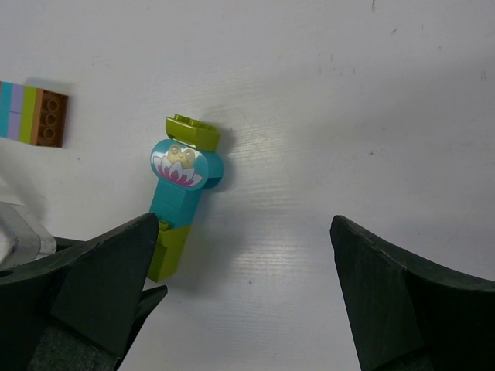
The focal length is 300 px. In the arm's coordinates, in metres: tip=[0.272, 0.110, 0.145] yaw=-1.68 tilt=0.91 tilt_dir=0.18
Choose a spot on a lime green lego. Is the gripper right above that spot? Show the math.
Lime green lego: at (193, 133)
Going straight down, the gripper lands at: (299, 202)
Gap right in the picture ≈ -0.081 m
Gap up in the picture ≈ 0.061 m
Picture right, in the arm's axes = (cos(yaw), sin(yaw)) = (cos(-1.68), sin(-1.68)) = (-0.109, -0.994)
Picture up, in the arm's axes = (-sin(yaw), cos(yaw)) = (0.994, -0.109)
Move = gap right · picture right + gap up · picture up = -0.081 · (-0.109, -0.994) + 0.061 · (0.994, -0.109) = (0.069, 0.074) m
Goal = tip + move = (0.272, 0.110) + (0.069, 0.074) = (0.341, 0.184) m
Length of the move = √(0.069² + 0.074²) = 0.101 m
Lined up (within 0.02 m)? 0.101 ≥ 0.02, so no
